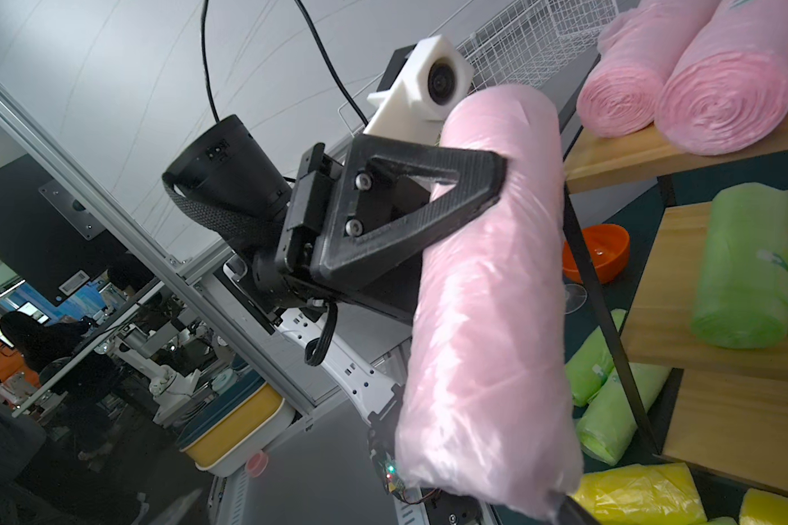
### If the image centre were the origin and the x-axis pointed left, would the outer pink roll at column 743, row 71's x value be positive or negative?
Negative.

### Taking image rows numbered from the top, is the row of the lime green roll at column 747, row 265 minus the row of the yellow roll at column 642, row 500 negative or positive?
Negative.

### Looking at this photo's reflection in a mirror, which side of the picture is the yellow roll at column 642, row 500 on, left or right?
Left.

